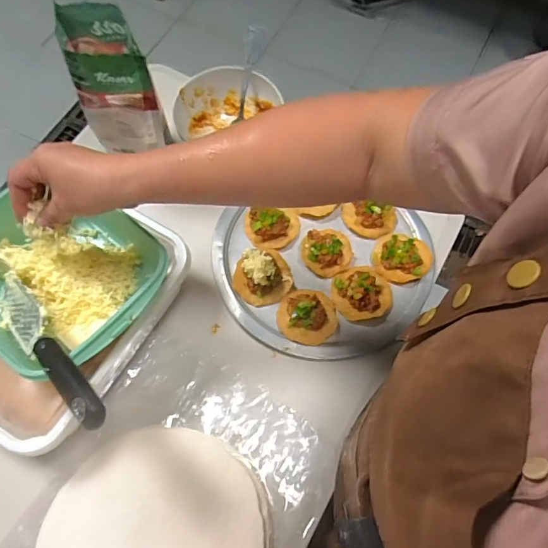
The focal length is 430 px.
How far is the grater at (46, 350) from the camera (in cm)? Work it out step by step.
Opposite edges: (4, 274), (101, 426)
Physical span ≈ 17.3 cm
Span in pixels = √((101 - 4)² + (426 - 274)²) = 180 px
Depth = focal length · physical span / span in pixels = 430 · 17.3 / 180 = 41.3 cm
